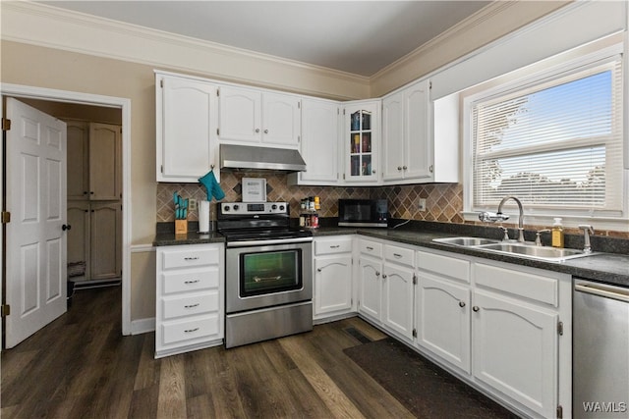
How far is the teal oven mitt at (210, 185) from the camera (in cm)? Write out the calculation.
Opposite edges: (205, 173), (219, 201)
True span ≈ 27.3 cm
Span in the image = √((219 - 205)² + (201 - 173)²) = 31 px
Focal length ≈ 300 px
Depth = focal length · true span / span in the image = 300 · 27.3 / 31 = 264.2 cm
